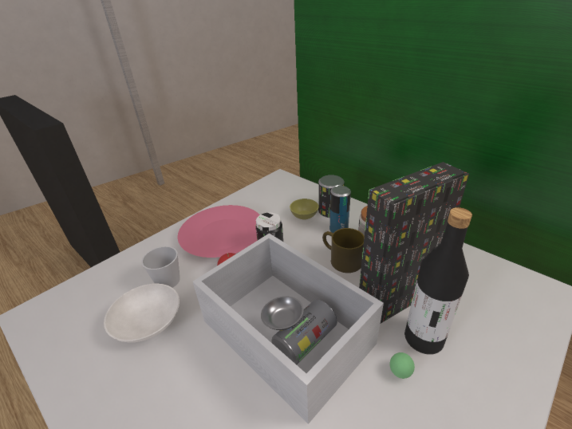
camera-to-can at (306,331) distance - 0.62 meters
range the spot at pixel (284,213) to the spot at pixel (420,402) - 0.62 meters
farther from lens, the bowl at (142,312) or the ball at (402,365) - The bowl
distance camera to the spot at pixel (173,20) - 2.50 meters
